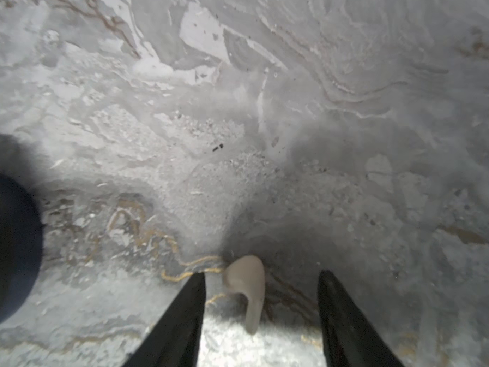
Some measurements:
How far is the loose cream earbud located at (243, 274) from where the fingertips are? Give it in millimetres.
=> Roughly 13 millimetres
